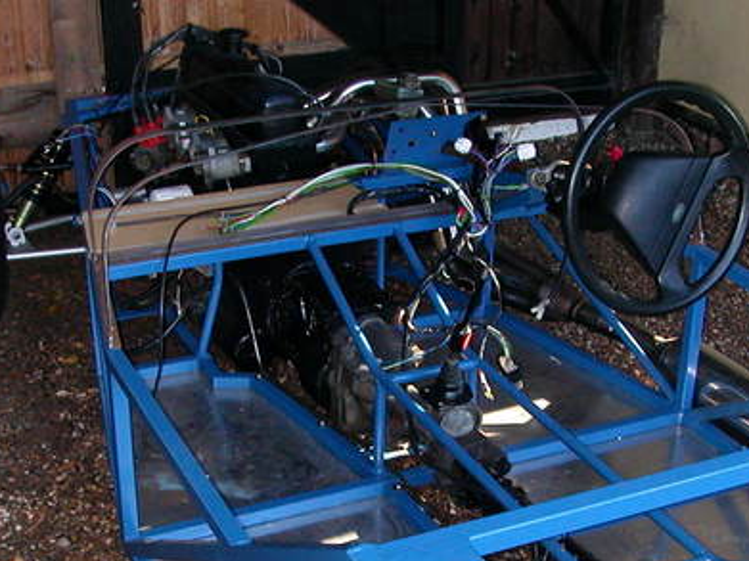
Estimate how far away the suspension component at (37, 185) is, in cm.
341.0
